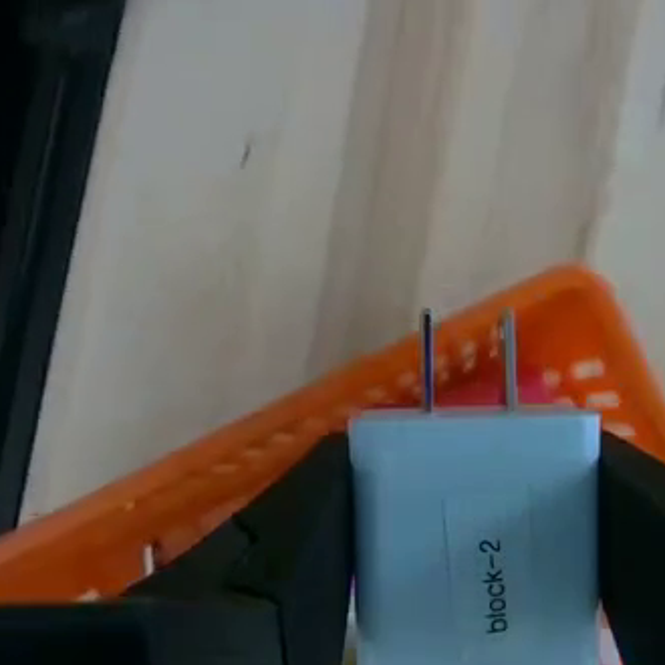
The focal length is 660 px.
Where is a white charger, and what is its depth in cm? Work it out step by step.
Location: (472, 476)
Endpoints: (355, 518), (595, 518)
Size in pixels = 595 − 355 = 240 px
Physical size ≈ 3.3 cm
Distance = focal length × physical size ÷ size in pixels = 660 × 3.3 ÷ 240 = 9.1 cm
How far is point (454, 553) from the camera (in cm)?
8.9
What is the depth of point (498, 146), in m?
0.177
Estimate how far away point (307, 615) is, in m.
0.071
